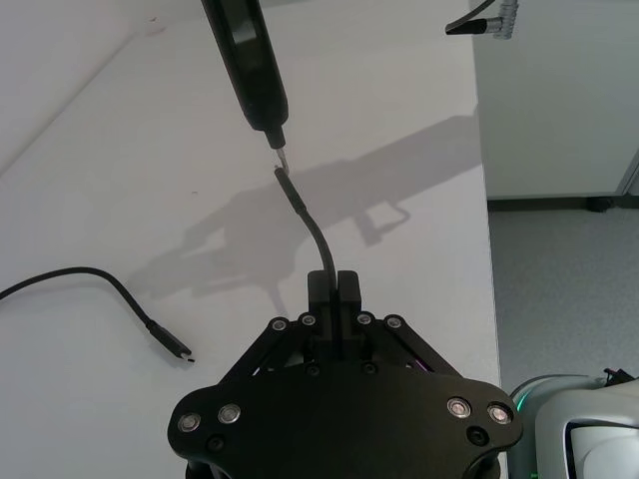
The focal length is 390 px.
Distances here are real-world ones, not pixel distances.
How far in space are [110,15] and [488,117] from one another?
0.907 meters

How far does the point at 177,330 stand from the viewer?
0.297 metres

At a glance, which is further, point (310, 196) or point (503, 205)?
point (503, 205)

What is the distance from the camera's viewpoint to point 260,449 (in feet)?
0.324

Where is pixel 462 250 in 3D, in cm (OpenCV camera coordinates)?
(10.1, 0.7, 27.4)

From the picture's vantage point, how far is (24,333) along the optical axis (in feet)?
1.109

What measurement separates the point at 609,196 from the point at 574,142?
0.870 ft

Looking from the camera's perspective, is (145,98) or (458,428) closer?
(458,428)

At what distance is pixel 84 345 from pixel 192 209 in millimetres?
149

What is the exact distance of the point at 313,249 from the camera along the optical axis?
1.023 ft

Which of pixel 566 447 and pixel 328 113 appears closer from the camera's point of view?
pixel 328 113

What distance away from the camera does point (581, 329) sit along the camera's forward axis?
1.002 meters

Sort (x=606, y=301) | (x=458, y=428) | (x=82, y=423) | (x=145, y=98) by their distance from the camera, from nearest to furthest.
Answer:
(x=458, y=428), (x=82, y=423), (x=145, y=98), (x=606, y=301)

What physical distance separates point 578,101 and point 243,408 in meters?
1.155

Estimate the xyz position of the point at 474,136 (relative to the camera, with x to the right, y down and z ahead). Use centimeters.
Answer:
(13.9, -9.3, 34.8)

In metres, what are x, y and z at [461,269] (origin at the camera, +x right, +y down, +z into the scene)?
(0.097, 0.019, 0.265)

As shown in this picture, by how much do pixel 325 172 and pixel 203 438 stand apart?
288mm

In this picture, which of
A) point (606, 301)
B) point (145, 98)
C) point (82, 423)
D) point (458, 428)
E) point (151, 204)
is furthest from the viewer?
point (606, 301)

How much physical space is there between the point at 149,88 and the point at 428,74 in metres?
0.406

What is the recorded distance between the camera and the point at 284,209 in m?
0.348

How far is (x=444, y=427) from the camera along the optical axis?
103 millimetres

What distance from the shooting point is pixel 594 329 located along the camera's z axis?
39.19 inches

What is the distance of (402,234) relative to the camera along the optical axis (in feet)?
0.973
